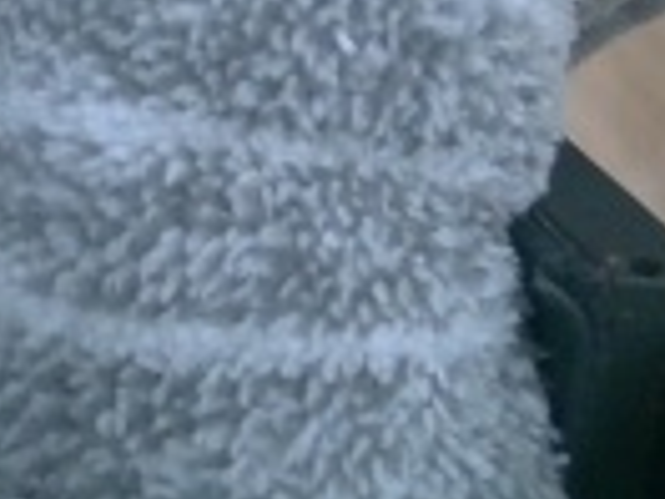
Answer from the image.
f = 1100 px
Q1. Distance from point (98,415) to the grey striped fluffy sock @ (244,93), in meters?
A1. I get 0.022 m.

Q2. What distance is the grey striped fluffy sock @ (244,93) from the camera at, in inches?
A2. It's about 2.7 in away.

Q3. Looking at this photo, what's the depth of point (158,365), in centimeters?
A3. It's about 6.8 cm away.

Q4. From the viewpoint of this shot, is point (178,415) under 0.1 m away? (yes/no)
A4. yes

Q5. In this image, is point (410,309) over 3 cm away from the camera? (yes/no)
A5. yes

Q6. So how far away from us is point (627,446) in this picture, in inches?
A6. About 3.2 in.

